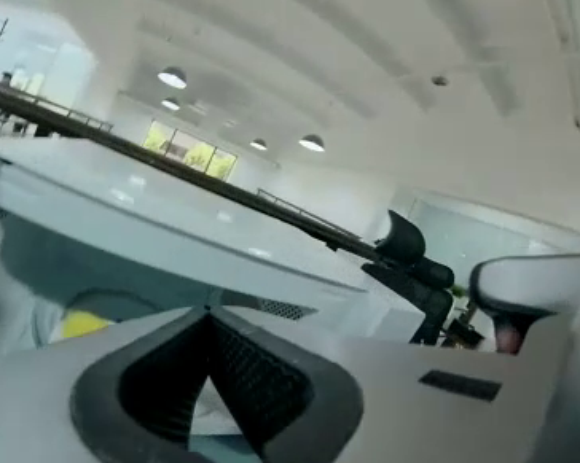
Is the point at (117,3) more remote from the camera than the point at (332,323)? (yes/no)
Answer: yes
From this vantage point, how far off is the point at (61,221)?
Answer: 10.2 centimeters
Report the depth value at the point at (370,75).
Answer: 376.5 centimeters
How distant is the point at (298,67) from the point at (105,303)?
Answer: 494.1 centimeters
